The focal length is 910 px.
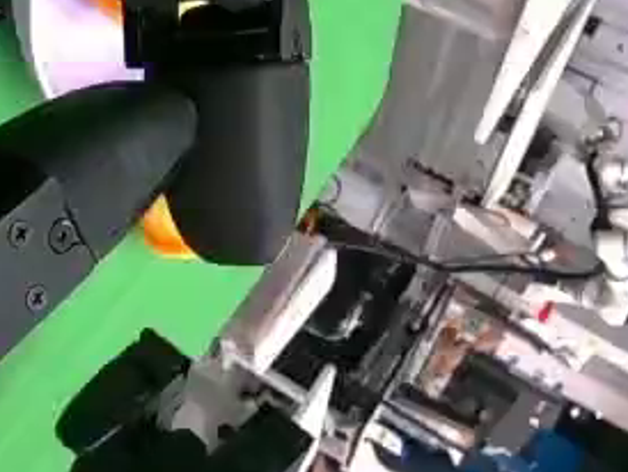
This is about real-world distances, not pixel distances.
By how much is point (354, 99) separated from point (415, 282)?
2.427 metres

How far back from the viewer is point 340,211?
2.953 meters

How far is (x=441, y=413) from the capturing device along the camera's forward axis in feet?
10.521

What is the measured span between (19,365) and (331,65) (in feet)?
1.201

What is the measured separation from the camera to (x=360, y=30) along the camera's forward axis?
761 millimetres

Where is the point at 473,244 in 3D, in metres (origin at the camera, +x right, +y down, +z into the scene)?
(0.459, 0.017, 2.781)

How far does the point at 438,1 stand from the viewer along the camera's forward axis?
1.562 m

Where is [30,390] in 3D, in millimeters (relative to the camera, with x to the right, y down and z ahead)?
(-162, 89, 512)

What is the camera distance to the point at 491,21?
1528 mm

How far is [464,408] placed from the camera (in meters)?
3.263

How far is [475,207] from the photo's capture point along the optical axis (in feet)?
9.147

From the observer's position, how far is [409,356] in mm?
3179

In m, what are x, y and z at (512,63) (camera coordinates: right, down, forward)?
(0.323, -0.290, 1.535)

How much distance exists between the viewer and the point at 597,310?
259.3cm

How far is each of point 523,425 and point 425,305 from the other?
0.502 m
